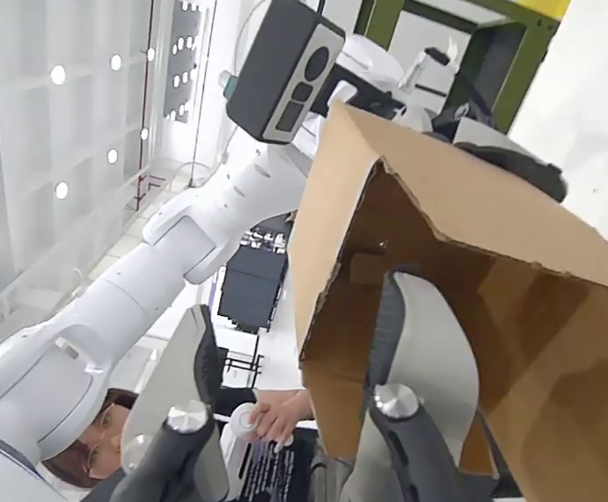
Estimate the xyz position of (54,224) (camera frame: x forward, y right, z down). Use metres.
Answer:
(5.011, -2.960, -0.333)

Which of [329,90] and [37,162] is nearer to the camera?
[329,90]

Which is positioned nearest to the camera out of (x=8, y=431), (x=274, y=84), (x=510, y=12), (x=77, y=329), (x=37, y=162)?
(x=274, y=84)

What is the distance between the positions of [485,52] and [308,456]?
1053 mm

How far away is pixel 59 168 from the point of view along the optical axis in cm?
491.3

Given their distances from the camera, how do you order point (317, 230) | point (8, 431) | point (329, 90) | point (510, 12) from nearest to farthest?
point (317, 230) → point (329, 90) → point (8, 431) → point (510, 12)

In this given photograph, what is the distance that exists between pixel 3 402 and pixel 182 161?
6218 millimetres

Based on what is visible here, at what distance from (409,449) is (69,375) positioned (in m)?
0.47

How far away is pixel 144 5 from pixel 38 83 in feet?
7.21

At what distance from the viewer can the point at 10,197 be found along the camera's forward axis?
4337 mm

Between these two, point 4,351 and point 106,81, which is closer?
point 4,351

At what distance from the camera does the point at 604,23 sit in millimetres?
417

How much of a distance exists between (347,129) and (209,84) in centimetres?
621.2

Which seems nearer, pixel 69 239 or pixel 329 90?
pixel 329 90

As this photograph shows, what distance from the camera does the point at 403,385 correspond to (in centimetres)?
8.6

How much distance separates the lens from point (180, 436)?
78 millimetres

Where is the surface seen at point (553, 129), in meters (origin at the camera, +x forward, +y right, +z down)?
(0.464, 0.273, -0.135)

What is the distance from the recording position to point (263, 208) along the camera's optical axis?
1.543ft

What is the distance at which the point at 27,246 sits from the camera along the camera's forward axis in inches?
184.20

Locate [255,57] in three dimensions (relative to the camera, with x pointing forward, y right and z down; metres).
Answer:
(0.226, -0.025, -0.099)

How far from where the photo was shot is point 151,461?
72 millimetres

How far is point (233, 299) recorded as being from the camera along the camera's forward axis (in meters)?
4.14

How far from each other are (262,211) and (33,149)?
503.4 cm
